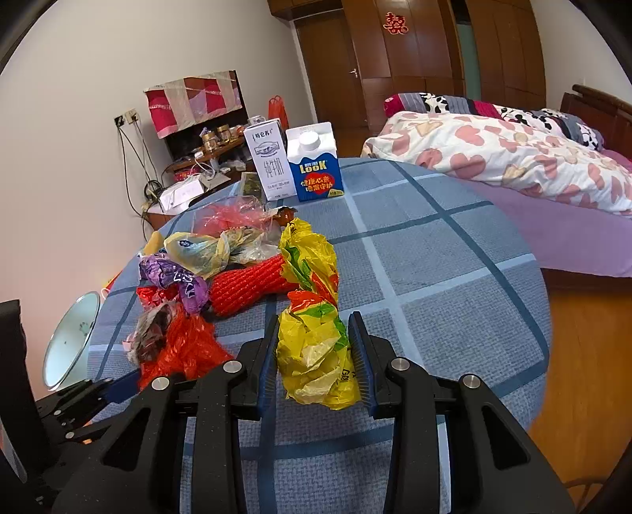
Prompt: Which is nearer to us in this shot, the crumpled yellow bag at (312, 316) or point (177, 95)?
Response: the crumpled yellow bag at (312, 316)

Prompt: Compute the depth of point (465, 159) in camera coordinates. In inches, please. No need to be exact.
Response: 23 inches

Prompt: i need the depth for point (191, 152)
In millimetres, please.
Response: 1407 millimetres

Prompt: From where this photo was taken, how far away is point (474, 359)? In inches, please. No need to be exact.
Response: 5 inches

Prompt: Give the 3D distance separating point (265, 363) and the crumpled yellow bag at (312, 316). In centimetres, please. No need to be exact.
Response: 3 centimetres

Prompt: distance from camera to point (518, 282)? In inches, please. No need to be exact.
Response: 6 inches

